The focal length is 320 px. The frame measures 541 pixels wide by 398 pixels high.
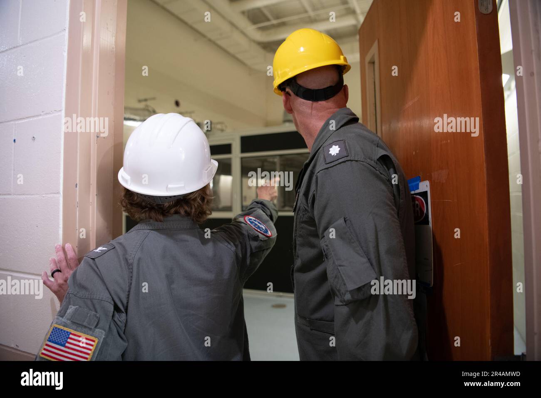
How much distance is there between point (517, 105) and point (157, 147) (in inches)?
34.9

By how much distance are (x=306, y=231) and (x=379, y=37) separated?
3.22 ft

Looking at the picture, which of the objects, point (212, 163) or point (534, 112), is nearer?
point (534, 112)

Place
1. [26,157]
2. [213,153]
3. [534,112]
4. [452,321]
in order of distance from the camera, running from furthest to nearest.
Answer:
[213,153] → [26,157] → [452,321] → [534,112]

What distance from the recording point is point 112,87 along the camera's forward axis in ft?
3.55

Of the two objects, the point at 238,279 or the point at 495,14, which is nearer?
the point at 495,14

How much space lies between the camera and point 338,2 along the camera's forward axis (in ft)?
16.3

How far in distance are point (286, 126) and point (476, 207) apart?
303 centimetres

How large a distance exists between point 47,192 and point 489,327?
51.8 inches

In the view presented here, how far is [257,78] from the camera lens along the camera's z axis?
761 cm

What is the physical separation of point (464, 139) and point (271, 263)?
9.99 ft

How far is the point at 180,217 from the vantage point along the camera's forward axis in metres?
0.89

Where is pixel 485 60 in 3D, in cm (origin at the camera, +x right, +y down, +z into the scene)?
(50, -32, 74)

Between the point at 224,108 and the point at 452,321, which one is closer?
the point at 452,321

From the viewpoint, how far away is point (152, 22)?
15.4 ft

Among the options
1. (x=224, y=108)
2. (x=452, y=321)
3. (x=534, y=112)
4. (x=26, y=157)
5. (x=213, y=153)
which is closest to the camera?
(x=534, y=112)

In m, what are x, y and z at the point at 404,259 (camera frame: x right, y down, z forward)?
(0.31, 0.14, 0.72)

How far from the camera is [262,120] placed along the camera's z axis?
7.96m

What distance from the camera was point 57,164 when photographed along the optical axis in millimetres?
1021

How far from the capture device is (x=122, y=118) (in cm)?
113

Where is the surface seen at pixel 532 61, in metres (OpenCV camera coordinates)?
(0.59, -0.31, 0.71)

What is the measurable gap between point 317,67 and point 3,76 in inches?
45.5

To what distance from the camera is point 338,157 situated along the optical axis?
0.76 m
